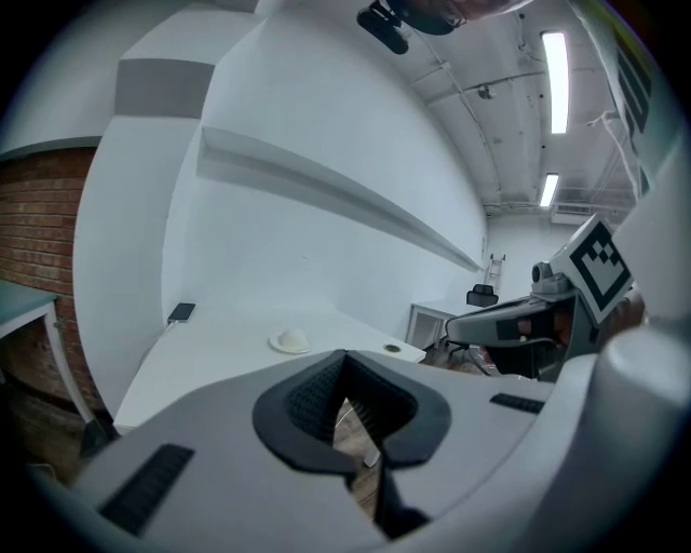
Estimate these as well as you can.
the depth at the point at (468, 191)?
About 216.6 centimeters
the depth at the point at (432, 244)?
About 168.3 centimeters
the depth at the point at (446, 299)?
About 204.4 centimeters
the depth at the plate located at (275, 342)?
About 45.0 centimeters
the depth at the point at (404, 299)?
About 143.3 centimeters
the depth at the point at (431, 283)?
About 175.7 centimeters
